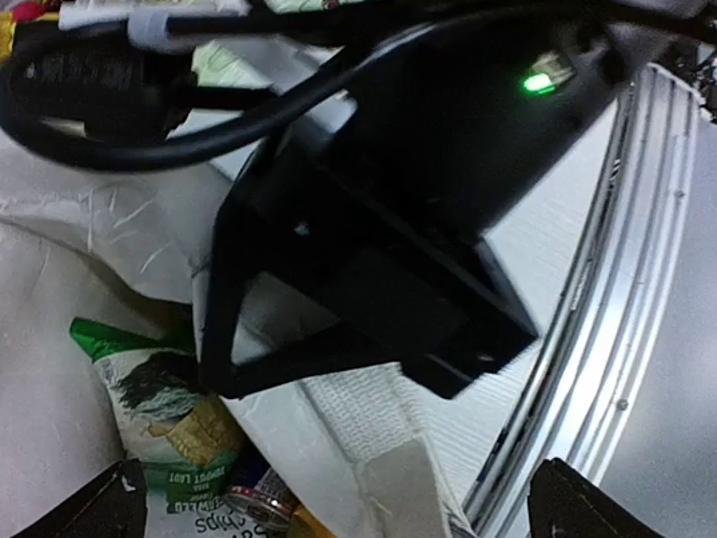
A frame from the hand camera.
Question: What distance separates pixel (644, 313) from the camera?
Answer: About 39.7 centimeters.

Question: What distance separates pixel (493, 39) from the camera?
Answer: About 7.7 centimeters.

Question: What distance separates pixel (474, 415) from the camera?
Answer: About 38.5 centimeters.

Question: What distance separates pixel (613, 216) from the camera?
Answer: About 41.8 centimeters.

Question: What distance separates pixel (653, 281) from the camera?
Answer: About 40.3 centimeters.

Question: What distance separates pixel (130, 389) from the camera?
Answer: About 26.1 centimeters.

